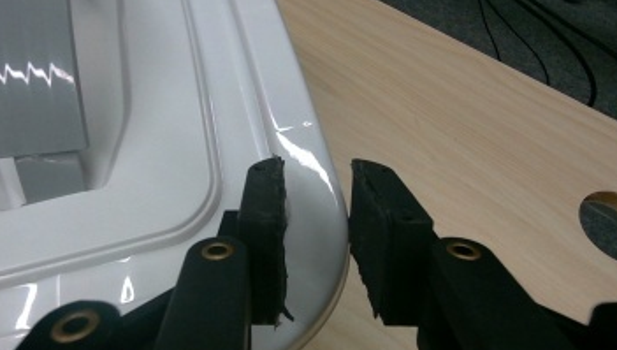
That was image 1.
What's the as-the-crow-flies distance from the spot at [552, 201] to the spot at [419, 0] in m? Approximately 1.259 m.
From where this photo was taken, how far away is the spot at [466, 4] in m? It's 1.336 m away.
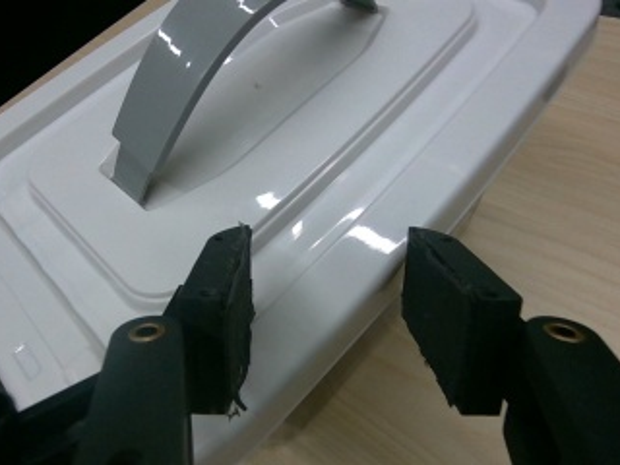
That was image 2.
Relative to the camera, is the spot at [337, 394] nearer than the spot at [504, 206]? Yes.
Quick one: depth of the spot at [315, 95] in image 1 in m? That's 0.300 m.
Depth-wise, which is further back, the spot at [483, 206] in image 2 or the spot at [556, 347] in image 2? It's the spot at [483, 206] in image 2.
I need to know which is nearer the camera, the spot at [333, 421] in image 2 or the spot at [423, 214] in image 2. The closer one is the spot at [423, 214] in image 2.
